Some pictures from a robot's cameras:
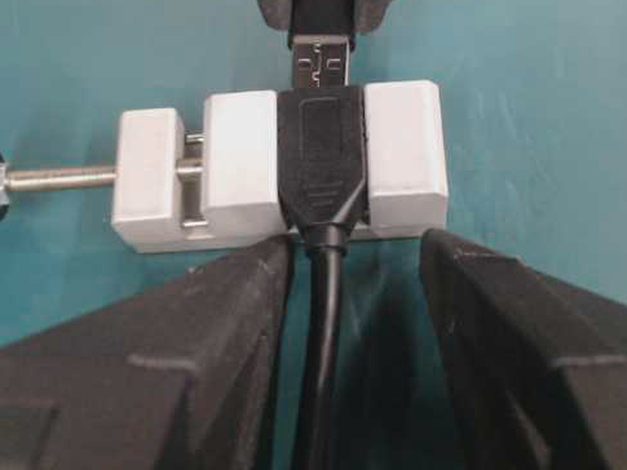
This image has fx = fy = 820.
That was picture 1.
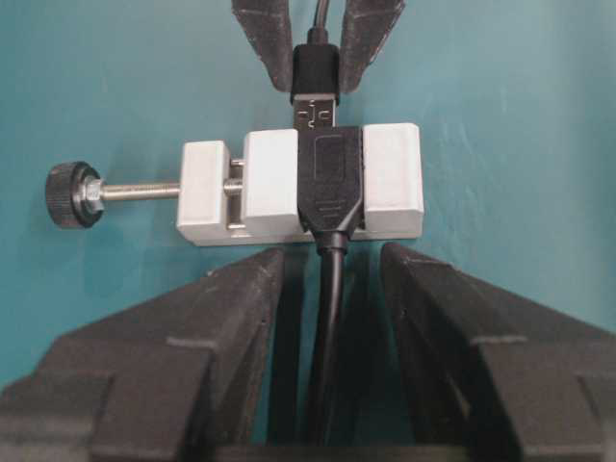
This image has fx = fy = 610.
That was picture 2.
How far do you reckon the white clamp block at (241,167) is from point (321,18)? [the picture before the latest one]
Approximately 33 mm

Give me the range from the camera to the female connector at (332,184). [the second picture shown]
Approximately 140 mm

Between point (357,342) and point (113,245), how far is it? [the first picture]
Approximately 53 mm

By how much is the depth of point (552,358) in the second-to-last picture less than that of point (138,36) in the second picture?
119 mm

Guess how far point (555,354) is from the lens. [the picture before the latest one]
Approximately 83 mm

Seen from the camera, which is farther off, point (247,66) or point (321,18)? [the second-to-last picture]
Point (247,66)

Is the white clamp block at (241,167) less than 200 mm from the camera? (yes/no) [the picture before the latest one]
Yes

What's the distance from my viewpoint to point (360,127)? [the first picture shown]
Approximately 141 mm

